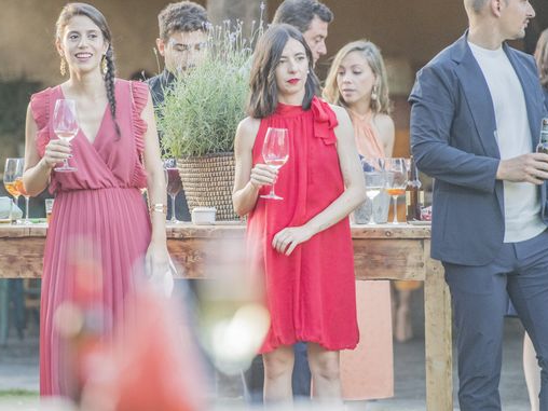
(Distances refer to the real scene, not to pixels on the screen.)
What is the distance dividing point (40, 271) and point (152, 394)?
7.21 meters

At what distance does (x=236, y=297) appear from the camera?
2.30 m

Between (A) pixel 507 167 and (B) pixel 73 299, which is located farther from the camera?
(A) pixel 507 167

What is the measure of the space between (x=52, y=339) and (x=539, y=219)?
5.60 feet

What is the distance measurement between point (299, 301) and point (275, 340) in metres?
0.16

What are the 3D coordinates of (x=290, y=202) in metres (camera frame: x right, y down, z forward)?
(0.06, -0.01, 7.46)

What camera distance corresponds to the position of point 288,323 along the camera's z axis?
293 inches

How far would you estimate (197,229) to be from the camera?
803 cm

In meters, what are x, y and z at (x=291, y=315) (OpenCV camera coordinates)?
(0.06, 0.38, 7.45)

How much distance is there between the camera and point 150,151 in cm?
754

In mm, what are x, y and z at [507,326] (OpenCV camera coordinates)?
(1858, 961, 17080)

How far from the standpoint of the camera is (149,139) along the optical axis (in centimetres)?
757

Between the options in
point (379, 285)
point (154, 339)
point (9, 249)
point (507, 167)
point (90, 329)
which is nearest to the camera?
point (154, 339)

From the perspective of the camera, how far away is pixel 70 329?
124cm

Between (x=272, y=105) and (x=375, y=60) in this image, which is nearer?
(x=272, y=105)

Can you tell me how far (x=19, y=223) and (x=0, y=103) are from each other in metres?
9.58

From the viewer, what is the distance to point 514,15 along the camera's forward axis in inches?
277

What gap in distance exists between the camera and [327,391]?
24.9 feet

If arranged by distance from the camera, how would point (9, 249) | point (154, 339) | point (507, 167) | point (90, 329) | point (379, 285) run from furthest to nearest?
point (379, 285)
point (9, 249)
point (507, 167)
point (90, 329)
point (154, 339)

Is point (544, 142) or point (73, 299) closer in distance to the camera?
point (73, 299)

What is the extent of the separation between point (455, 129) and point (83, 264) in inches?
233

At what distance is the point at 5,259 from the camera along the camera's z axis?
8.28 m

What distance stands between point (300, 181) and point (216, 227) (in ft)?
2.25
